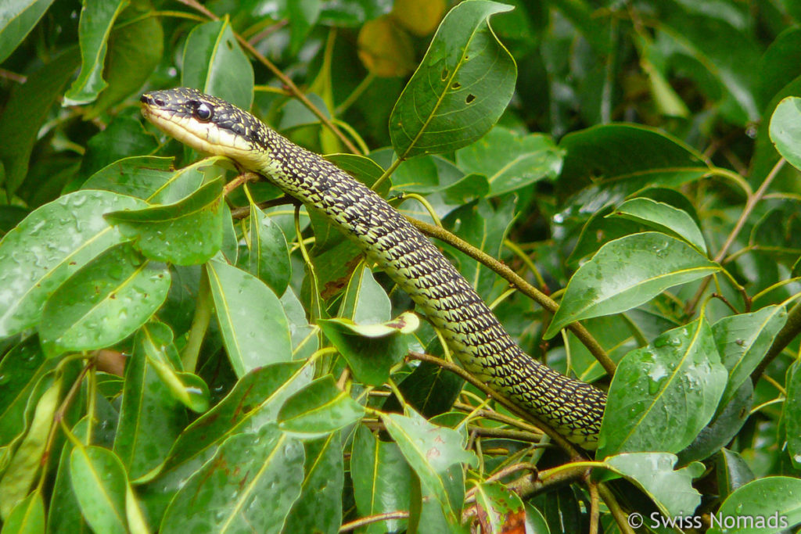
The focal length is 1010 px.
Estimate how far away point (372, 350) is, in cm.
22.1
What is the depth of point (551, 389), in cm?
30.0
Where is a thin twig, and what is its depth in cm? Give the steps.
Pixel: (519, 286)
Opposite edges: (407, 217), (615, 366)
Span in the image = √((615 - 407)² + (366 - 217)²) = 256 px
Actual span ≈ 7.0 cm
Distance from the camera = focal length × actual span / span in the image = 1010 × 7.0 / 256 = 27.6 cm
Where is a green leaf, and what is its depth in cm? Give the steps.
Pixel: (628, 277)
Opposite edges: (547, 327), (695, 249)
Span in the image = √((695 - 547)² + (327 - 249)²) = 167 px
Actual span ≈ 4.2 cm
Distance from the camera = focal length × actual span / span in the image = 1010 × 4.2 / 167 = 25.4 cm
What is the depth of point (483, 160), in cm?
35.1
